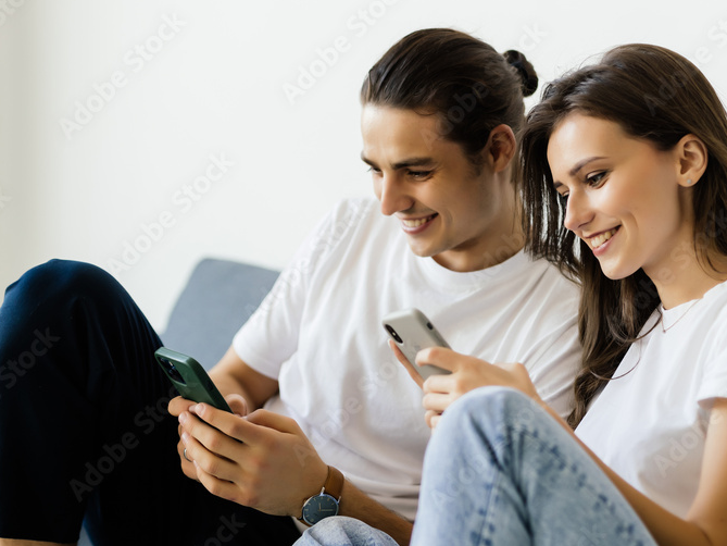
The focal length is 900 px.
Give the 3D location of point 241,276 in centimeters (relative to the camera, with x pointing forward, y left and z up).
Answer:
(196, 26, -1)

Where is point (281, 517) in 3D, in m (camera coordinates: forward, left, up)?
(1.33, 0.12, -0.36)

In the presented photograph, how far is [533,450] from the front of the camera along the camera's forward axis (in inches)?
31.3

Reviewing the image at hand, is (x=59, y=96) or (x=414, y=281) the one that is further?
(x=59, y=96)

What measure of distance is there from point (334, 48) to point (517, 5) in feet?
1.76

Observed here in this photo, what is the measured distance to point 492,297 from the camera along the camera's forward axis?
1.38 meters

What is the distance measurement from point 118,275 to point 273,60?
975mm

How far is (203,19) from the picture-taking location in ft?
8.10

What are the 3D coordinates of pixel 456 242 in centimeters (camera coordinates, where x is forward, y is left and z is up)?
(138, -14, 5)

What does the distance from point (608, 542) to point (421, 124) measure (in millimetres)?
706

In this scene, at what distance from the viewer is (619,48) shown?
114cm

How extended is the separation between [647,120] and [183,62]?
1.75m

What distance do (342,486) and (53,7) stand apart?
2345 mm

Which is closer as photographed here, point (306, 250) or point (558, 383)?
point (558, 383)

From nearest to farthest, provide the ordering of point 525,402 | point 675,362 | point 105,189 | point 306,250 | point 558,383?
point 525,402, point 675,362, point 558,383, point 306,250, point 105,189

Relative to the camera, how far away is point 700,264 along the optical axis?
108 cm

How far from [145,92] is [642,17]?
167 cm

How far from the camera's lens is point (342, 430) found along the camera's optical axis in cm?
141

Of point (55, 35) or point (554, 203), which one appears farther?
point (55, 35)

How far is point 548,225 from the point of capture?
1.31 m

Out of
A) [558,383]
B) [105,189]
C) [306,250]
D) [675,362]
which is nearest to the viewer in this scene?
[675,362]

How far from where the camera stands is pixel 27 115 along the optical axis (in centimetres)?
313

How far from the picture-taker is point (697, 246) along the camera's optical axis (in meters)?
1.09
